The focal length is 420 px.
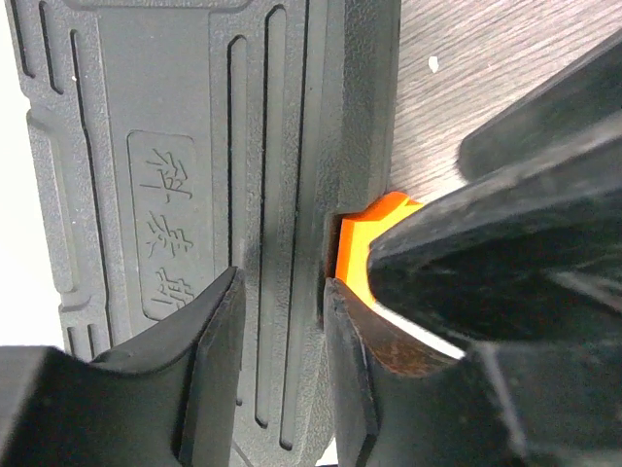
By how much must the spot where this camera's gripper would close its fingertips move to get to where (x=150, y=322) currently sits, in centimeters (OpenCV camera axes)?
(-5.7, 1.9, 2.5)

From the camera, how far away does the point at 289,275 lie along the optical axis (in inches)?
5.79

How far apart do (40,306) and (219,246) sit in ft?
0.721

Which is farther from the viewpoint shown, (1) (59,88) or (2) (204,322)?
(1) (59,88)

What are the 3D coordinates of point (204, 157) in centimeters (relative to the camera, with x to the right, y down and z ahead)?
(-3.6, -2.6, 14.0)

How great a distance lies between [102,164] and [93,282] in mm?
53

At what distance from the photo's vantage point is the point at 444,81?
6.83 inches

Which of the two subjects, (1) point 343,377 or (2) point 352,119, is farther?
(2) point 352,119

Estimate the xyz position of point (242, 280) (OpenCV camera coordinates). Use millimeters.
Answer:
(-23, 15, 137)

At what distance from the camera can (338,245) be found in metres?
0.143

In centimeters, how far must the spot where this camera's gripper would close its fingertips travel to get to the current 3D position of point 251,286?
1.2

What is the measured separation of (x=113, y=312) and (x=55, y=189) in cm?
5.7

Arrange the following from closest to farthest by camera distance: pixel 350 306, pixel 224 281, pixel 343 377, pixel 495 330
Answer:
pixel 495 330
pixel 343 377
pixel 350 306
pixel 224 281

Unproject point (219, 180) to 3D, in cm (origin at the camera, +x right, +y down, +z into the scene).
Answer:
(-3.1, -1.8, 14.2)

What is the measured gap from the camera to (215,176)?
0.142m

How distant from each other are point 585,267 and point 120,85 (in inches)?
5.63

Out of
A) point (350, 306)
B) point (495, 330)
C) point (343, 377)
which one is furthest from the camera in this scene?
point (350, 306)

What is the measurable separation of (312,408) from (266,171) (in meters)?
0.096

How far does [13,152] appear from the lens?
25.0 centimetres

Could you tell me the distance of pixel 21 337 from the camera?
0.310 m

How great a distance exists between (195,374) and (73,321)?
0.475 feet

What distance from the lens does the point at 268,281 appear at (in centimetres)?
15.1

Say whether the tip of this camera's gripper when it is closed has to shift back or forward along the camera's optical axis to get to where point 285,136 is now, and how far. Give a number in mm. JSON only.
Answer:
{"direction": "back", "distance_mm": 19}

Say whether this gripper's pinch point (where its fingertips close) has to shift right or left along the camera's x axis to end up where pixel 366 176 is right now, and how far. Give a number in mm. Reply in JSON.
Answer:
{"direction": "right", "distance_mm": 28}

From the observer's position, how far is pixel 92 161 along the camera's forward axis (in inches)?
6.06

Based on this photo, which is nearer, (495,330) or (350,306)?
(495,330)

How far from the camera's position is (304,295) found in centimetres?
14.8
